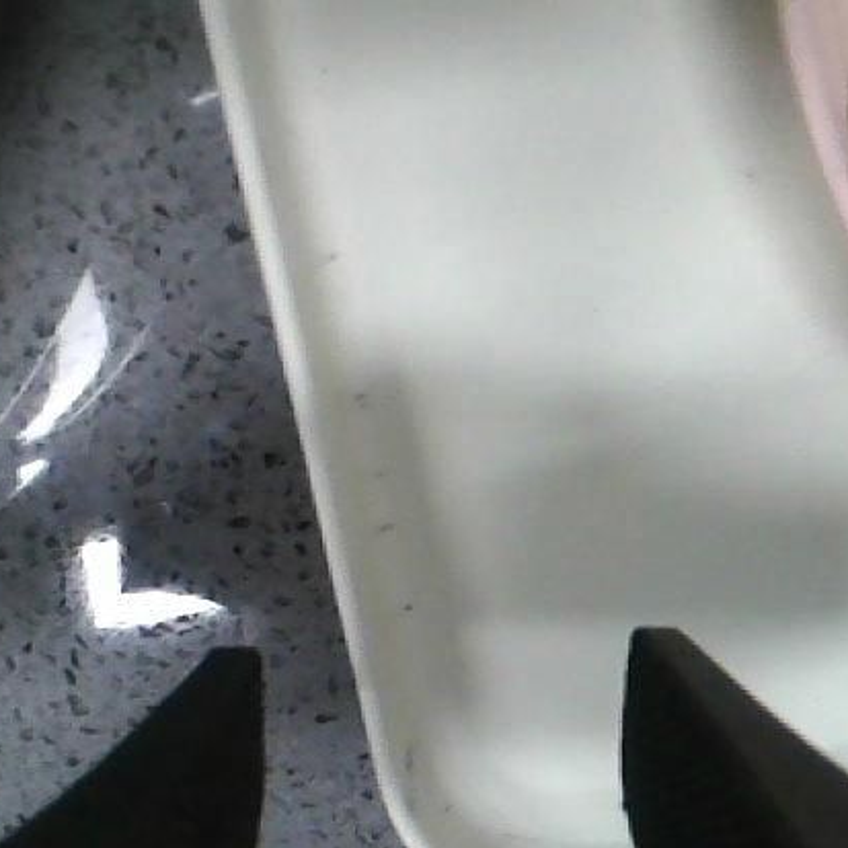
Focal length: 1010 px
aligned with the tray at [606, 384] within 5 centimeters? yes
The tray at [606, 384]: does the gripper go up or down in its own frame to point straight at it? up
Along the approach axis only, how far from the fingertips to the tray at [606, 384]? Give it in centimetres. ~3.8 centimeters
